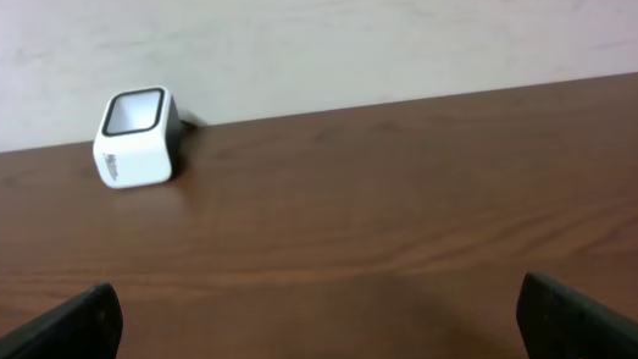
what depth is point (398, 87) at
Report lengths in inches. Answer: The camera is 23.6 in from point (398, 87).
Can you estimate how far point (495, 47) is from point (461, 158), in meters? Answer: Close to 0.224 m.
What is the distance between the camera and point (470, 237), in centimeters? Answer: 34.9 cm.
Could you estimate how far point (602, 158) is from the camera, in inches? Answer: I'd estimate 16.7 in.
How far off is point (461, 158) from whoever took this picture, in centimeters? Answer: Roughly 45.8 cm from the viewpoint.
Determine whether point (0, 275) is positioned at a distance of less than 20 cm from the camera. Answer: no
